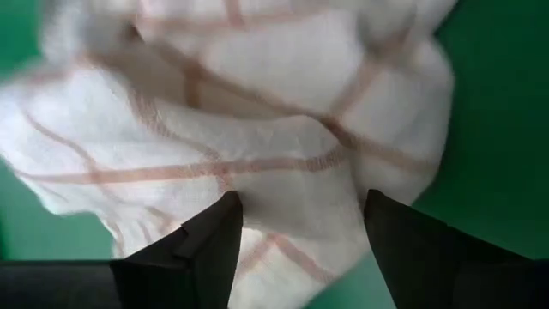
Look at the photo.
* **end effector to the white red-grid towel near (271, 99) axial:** 26 mm
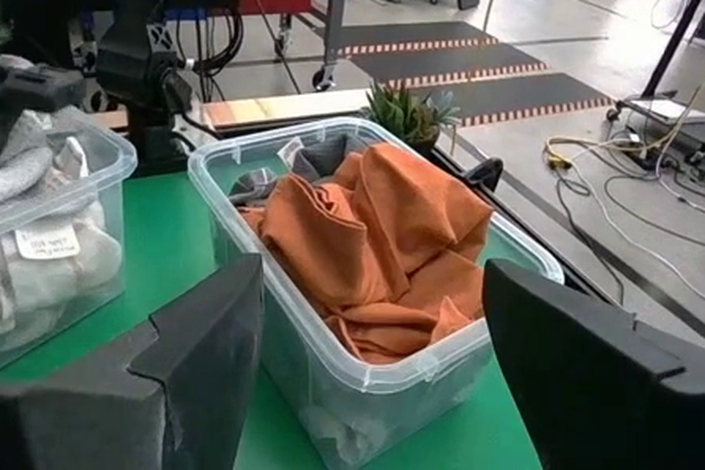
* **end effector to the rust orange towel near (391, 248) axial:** 245 mm
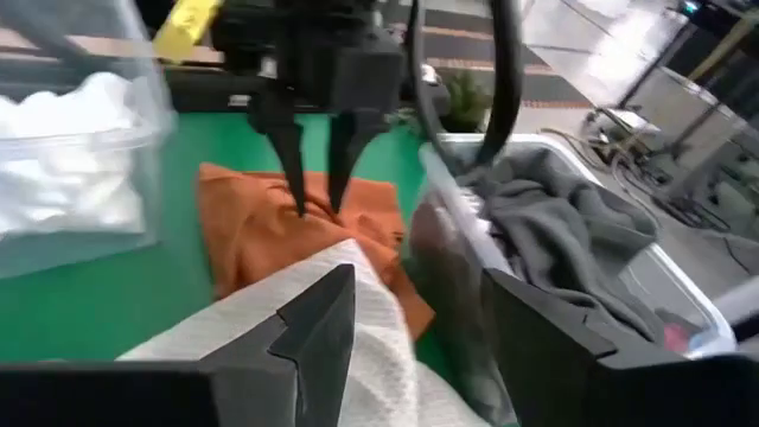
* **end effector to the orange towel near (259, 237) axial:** 215 mm
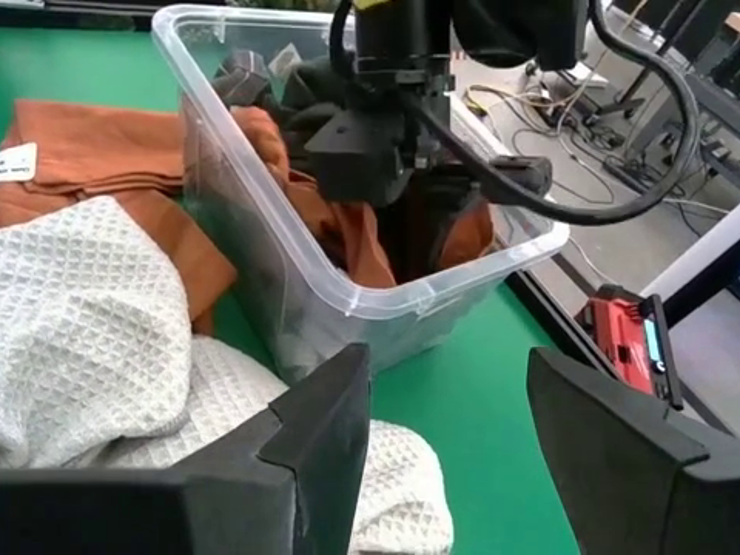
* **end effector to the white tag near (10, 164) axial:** 246 mm
